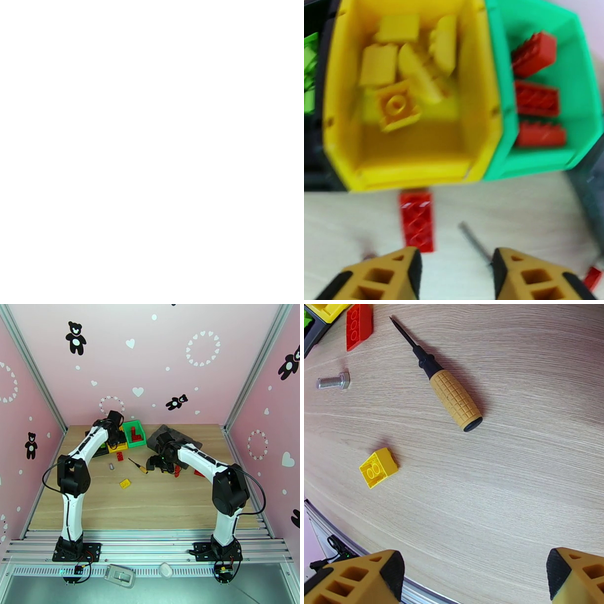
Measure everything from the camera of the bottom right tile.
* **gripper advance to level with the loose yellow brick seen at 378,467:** 0.139 meters
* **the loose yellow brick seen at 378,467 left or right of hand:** left
